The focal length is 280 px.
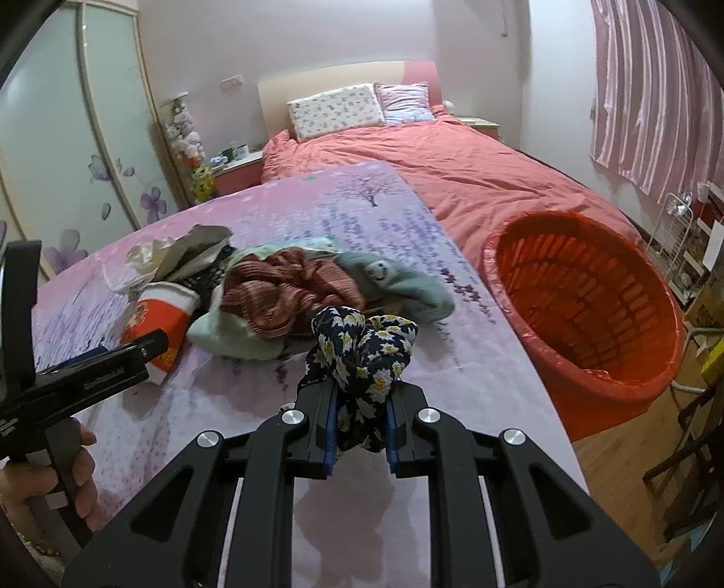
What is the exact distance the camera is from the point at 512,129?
2271 mm

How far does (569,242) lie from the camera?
30.8cm

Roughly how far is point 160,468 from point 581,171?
2980 millimetres

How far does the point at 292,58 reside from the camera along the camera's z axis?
1.50 meters

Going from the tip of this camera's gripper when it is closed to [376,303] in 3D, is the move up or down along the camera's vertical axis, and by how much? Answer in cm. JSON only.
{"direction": "up", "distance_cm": 3.0}

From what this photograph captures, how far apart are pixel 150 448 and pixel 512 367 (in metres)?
0.27

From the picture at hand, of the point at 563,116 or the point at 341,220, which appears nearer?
the point at 341,220

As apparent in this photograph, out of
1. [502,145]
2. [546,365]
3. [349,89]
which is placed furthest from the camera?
[349,89]

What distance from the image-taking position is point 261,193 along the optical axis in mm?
427

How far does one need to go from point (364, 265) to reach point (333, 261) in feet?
0.08

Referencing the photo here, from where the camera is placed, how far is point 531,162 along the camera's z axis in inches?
44.21

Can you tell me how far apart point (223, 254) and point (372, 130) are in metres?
1.81

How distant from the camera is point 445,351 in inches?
7.03

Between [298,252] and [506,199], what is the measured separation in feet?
2.87

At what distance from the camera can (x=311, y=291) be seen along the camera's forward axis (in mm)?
184

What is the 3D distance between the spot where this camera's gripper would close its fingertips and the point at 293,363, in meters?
0.07

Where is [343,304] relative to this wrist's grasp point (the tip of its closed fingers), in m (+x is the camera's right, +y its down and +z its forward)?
(-0.013, -0.030, 0.051)

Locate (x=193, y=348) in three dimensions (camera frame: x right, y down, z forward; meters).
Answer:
(-0.144, 0.047, 0.204)

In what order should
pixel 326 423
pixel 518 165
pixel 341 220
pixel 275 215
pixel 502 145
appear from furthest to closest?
1. pixel 502 145
2. pixel 518 165
3. pixel 275 215
4. pixel 341 220
5. pixel 326 423

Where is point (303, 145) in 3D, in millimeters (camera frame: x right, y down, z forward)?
(-378, -951, 1583)

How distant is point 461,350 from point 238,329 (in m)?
0.15

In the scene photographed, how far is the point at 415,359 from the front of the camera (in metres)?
0.18

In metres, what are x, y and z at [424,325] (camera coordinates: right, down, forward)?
(0.044, 0.022, 0.197)

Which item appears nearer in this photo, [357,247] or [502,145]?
[357,247]

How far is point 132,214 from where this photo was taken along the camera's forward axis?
120.1 centimetres

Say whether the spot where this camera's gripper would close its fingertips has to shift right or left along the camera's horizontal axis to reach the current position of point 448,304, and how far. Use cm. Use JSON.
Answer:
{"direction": "right", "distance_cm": 5.6}

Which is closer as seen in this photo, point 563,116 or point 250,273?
point 250,273
